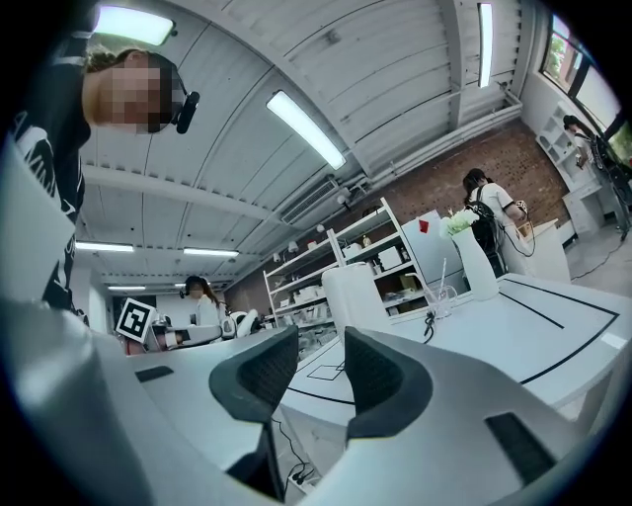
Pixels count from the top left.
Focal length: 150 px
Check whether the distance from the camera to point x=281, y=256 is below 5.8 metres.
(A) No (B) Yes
(B)

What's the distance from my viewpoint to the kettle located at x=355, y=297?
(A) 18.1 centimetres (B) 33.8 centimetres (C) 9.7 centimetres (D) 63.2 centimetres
(B)

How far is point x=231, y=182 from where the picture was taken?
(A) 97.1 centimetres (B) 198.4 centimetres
(B)

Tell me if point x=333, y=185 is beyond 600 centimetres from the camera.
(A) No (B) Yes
(A)

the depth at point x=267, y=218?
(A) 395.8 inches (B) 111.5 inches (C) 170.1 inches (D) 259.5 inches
(B)

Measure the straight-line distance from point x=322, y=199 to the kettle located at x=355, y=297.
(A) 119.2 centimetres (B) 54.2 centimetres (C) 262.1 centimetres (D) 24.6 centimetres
(C)

